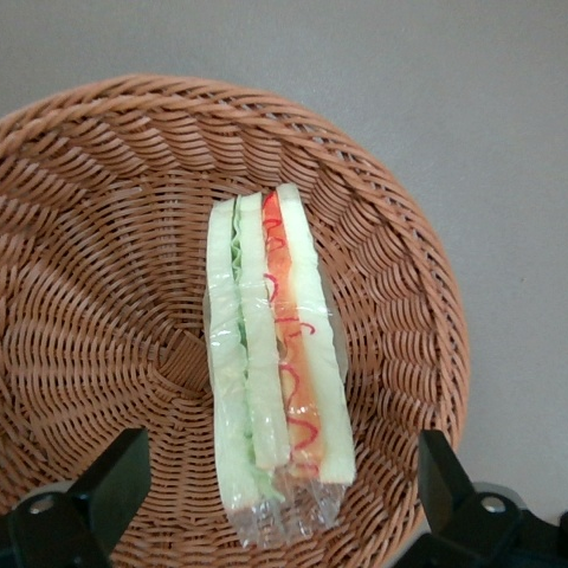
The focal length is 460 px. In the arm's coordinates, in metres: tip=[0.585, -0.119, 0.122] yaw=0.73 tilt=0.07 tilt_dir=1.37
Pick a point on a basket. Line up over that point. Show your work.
Basket: at (75, 207)
Going straight down, the gripper lands at: (287, 437)
Gap right in the picture ~ -0.116 m
Gap up in the picture ~ 0.088 m
Picture right, in the arm's axes = (cos(yaw), sin(yaw)) = (cos(0.73), sin(0.73)) = (0.745, 0.667)
Picture up, in the arm's axes = (-sin(yaw), cos(yaw)) = (-0.667, 0.745)
Move = gap right * picture right + gap up * picture up = -0.116 * (0.745, 0.667) + 0.088 * (-0.667, 0.745) = (-0.145, -0.012) m
New position = tip + move = (0.585, -0.119) + (-0.145, -0.012) = (0.440, -0.131) m
Length of the move = sqrt((-0.145)**2 + (-0.012)**2) = 0.145 m
Lined up already (within 0.02 m)? 0.145 >= 0.02, so no
